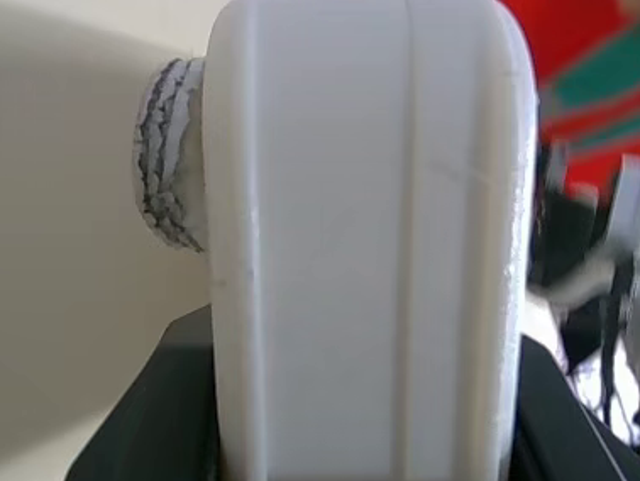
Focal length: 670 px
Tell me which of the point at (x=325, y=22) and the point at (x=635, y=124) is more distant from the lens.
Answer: point at (x=635, y=124)
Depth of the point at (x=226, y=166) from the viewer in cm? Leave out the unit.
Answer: 6.3
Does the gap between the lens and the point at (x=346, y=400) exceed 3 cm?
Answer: Yes.
